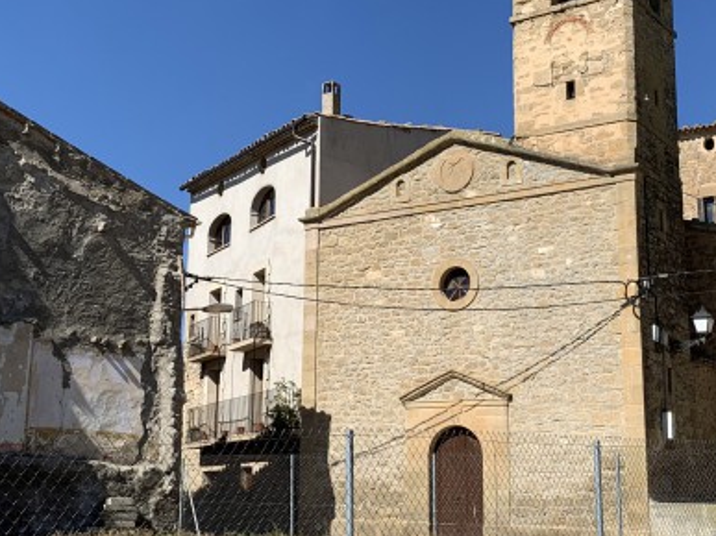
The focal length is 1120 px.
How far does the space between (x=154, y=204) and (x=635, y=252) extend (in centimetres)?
851

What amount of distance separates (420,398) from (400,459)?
3.96ft

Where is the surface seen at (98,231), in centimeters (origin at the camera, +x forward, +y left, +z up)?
(1877, 435, 61)

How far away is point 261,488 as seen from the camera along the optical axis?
24.0m

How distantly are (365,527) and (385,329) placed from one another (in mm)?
3831

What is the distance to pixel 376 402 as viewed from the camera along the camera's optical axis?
2173cm

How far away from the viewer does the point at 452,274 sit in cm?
2160

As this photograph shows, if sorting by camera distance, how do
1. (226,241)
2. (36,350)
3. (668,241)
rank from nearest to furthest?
(36,350), (668,241), (226,241)

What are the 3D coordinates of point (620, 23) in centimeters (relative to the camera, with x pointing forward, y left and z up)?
(2156, -507, 473)

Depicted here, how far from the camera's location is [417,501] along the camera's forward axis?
2061 cm

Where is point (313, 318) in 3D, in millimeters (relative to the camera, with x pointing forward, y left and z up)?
(22878, 907, -1036)

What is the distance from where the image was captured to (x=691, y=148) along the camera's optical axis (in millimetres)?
35168

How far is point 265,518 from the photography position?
22.0m

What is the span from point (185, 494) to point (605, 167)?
943cm

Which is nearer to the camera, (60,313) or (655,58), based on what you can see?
(60,313)

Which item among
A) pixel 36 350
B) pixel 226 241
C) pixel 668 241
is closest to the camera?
pixel 36 350

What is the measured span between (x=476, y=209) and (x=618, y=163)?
2.92m

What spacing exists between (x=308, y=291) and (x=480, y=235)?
3.96 m

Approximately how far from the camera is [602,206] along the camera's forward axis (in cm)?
2005

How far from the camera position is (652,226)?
20498 millimetres

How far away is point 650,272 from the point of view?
20.0 meters

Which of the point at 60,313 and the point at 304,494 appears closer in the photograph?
the point at 60,313
